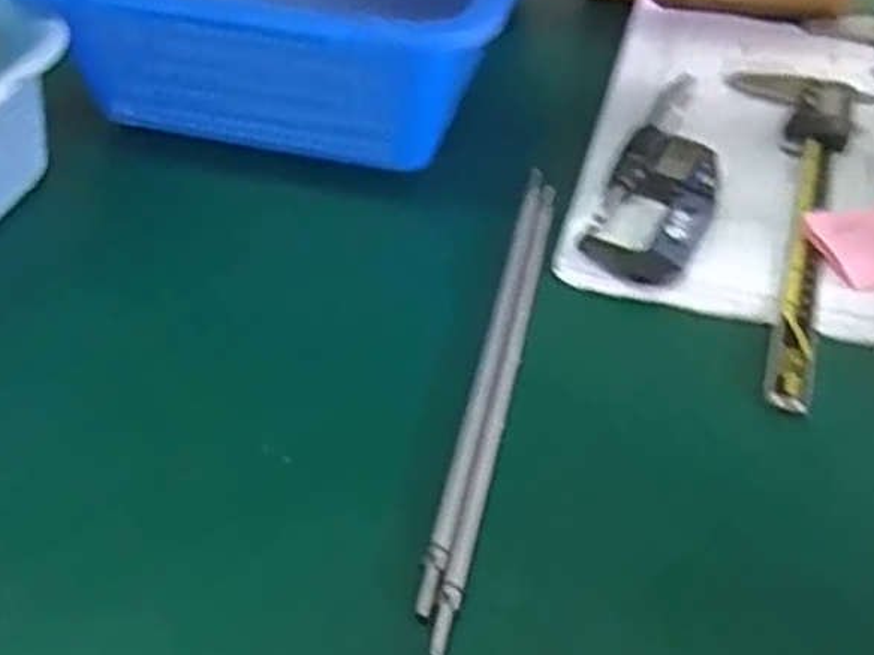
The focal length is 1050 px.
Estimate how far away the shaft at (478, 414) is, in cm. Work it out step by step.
Endpoints: (542, 176), (417, 618)
True size ≈ 20.6 cm
Apparent size = √((542 − 417)² + (618 − 176)²) = 459 px
Depth = focal length × true size / apparent size = 1050 × 20.6 / 459 = 47.1 cm
